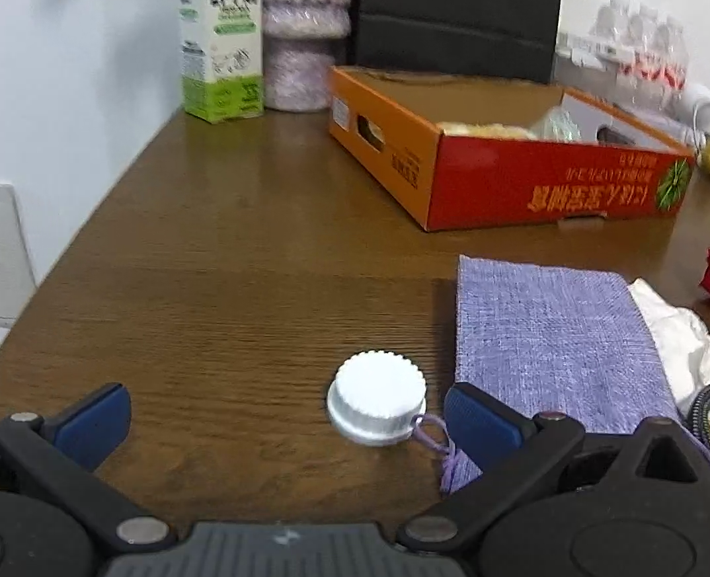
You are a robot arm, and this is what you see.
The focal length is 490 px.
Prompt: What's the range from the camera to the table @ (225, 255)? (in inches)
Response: The camera is 11.6 inches from the table @ (225, 255).

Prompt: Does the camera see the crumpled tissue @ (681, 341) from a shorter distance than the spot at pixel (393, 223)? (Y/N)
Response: Y.

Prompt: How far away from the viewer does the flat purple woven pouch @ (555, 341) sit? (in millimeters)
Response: About 207 millimeters from the camera.

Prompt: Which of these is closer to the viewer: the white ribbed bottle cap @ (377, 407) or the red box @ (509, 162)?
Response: The white ribbed bottle cap.

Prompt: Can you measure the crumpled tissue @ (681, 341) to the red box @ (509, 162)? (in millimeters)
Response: I get 166 millimeters.

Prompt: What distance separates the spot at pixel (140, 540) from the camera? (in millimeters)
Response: That's 55 millimeters.

